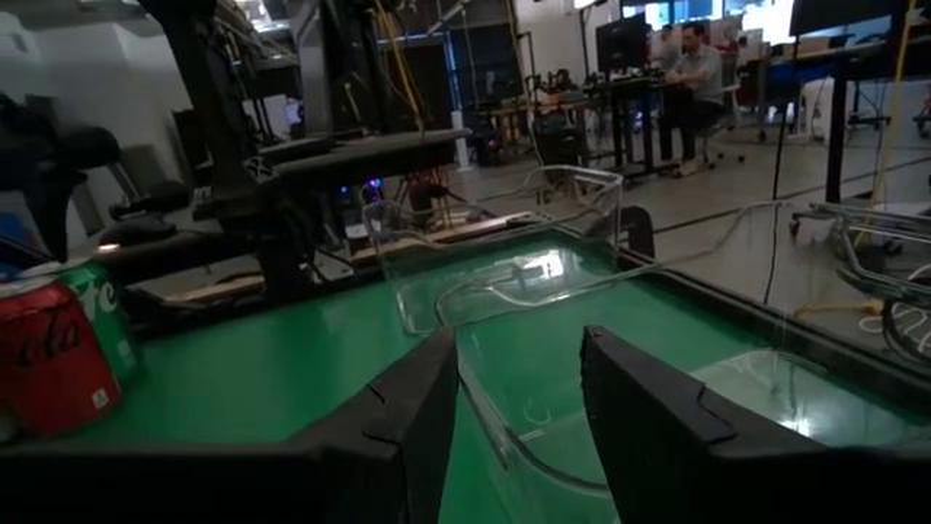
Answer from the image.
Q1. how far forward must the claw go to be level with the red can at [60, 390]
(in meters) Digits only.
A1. 0.217

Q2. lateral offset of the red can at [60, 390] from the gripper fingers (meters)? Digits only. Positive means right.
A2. -0.339

